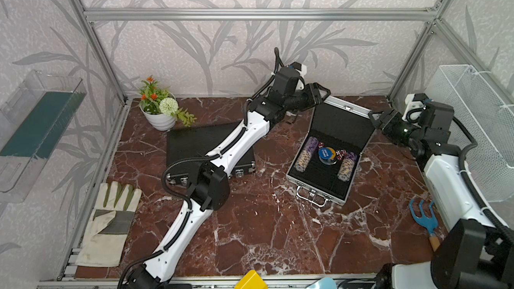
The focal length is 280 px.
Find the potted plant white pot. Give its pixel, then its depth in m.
(160, 106), 0.995 m
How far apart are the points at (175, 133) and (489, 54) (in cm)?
102.2
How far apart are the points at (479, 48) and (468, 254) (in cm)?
66.6
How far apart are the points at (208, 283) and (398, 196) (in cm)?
66.1
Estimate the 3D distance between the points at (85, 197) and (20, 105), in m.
0.413
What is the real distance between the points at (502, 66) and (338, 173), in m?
0.530
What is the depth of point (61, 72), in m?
0.883
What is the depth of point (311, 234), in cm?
86.4
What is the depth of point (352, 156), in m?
0.990
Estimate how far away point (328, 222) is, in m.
0.890
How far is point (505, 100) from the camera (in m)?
0.711
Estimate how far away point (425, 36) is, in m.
1.008
